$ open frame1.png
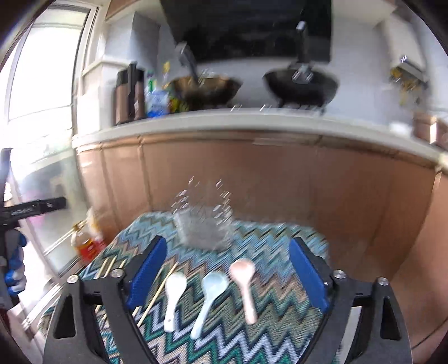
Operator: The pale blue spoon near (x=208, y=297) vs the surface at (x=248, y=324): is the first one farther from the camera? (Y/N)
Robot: Y
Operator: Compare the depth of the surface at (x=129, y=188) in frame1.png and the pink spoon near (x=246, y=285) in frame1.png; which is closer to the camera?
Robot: The pink spoon near (x=246, y=285) in frame1.png
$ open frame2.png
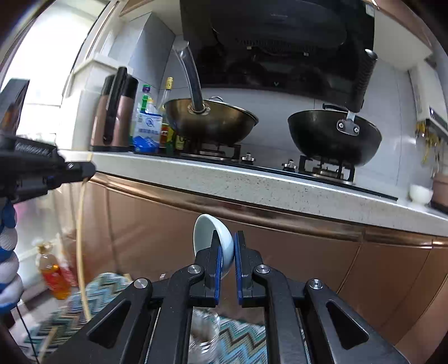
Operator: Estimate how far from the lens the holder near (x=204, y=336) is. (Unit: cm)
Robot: 26.4 centimeters
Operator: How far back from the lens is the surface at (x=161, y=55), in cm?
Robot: 75.1 centimeters
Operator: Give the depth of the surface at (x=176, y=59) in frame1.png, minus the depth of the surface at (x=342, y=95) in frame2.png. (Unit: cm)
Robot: 28.9 centimeters
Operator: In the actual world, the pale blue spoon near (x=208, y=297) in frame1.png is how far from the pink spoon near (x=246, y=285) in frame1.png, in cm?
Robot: 8.1 centimeters
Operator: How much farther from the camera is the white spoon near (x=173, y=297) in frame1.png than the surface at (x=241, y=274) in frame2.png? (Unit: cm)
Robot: 21.2 centimeters
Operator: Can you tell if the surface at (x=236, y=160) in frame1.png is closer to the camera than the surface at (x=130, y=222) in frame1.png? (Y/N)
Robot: Y
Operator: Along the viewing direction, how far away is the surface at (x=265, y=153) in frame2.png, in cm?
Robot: 79.8 centimeters
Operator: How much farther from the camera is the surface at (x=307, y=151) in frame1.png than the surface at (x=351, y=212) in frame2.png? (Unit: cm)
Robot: 19.8 centimeters
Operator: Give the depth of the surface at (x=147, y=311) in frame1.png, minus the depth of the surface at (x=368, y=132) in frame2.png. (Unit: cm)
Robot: -5.3 centimeters
